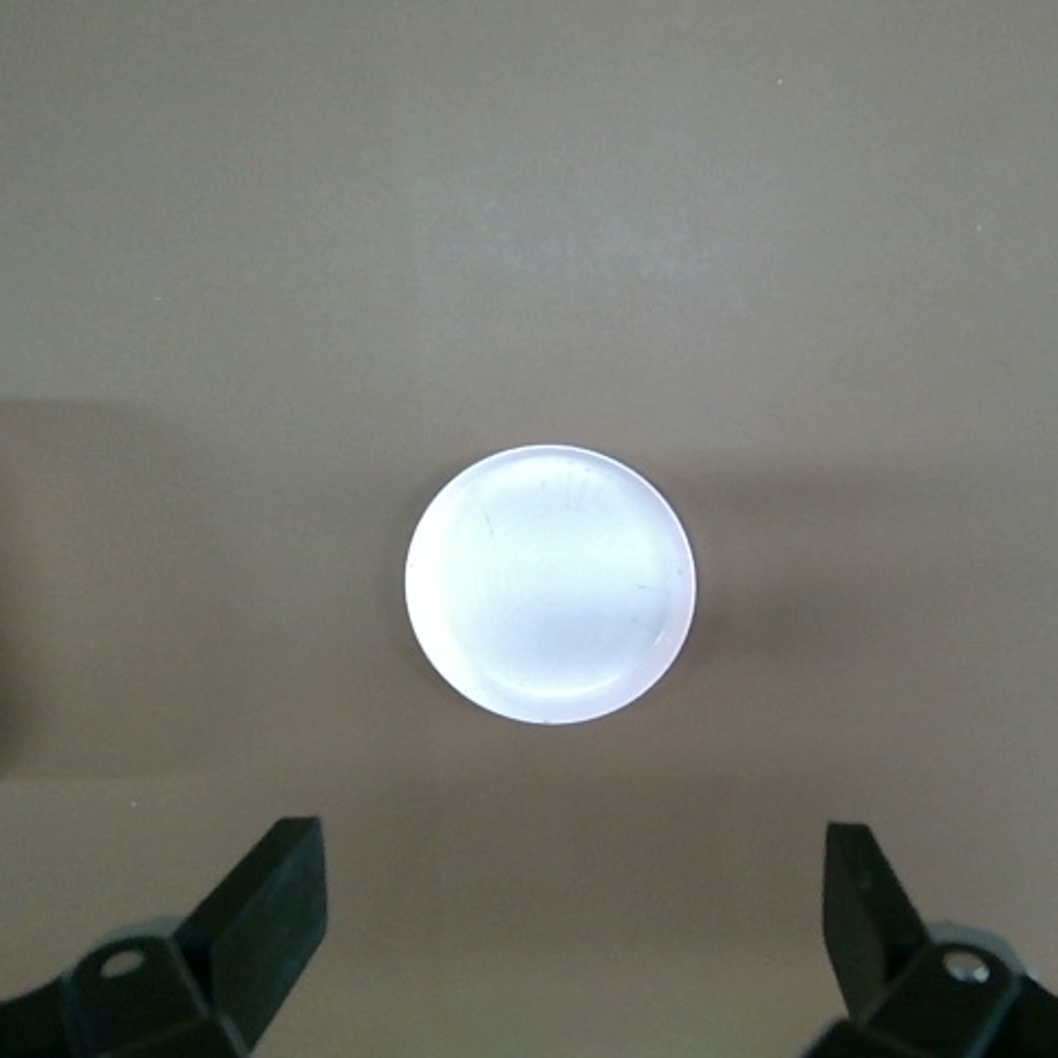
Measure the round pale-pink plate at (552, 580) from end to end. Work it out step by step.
Real size ~ 18.6 cm
Edge pixels: (404, 585), (695, 585)
Size in pixels = 695 - 404 = 291 px
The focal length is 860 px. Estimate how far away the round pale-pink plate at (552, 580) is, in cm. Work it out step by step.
Distance = focal length * real size / size in pixels = 860 * 18.6 / 291 = 55.0 cm
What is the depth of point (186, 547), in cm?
55.2
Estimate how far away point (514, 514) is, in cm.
55.0
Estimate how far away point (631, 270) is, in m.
0.521
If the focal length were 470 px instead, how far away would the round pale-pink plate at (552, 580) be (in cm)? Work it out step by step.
Distance = focal length * real size / size in pixels = 470 * 18.6 / 291 = 30.0 cm
